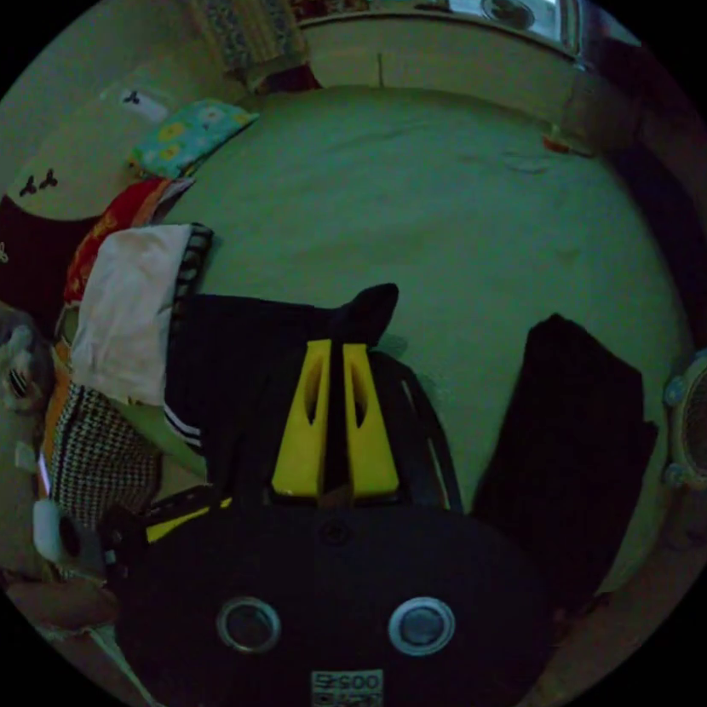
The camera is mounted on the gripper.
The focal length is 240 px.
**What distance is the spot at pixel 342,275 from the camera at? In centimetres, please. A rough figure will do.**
Approximately 41 cm.

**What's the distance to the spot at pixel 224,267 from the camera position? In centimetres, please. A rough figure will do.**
Approximately 46 cm.

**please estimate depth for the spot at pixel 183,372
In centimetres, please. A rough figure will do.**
Approximately 37 cm.

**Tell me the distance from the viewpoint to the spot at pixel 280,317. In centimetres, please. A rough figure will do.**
Approximately 39 cm.

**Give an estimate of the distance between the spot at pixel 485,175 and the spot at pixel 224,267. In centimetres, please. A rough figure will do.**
Approximately 69 cm.

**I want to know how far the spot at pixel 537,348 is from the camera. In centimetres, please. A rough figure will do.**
Approximately 30 cm.

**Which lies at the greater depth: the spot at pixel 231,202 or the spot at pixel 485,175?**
The spot at pixel 231,202.

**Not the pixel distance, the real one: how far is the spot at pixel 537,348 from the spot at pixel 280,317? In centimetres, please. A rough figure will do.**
Approximately 42 cm.

